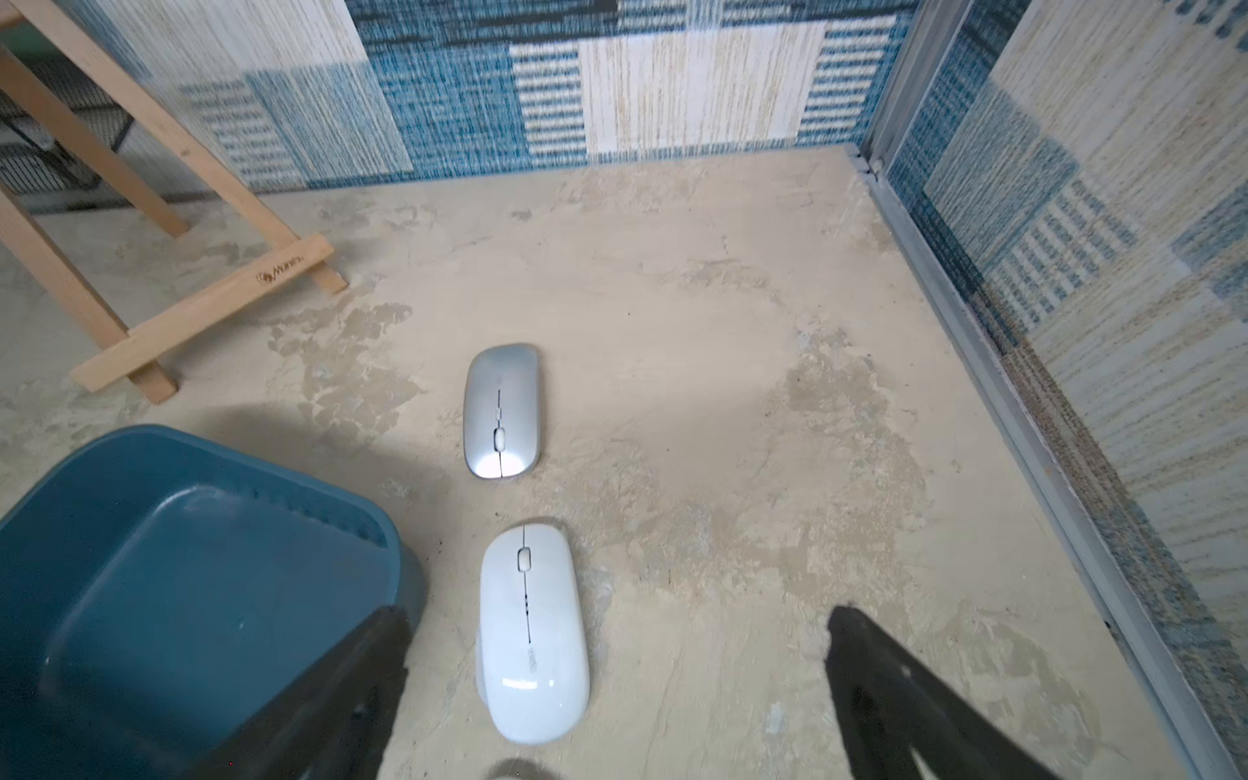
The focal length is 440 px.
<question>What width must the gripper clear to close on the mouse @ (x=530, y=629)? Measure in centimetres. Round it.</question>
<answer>6</answer>
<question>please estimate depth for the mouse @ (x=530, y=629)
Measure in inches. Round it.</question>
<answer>10</answer>
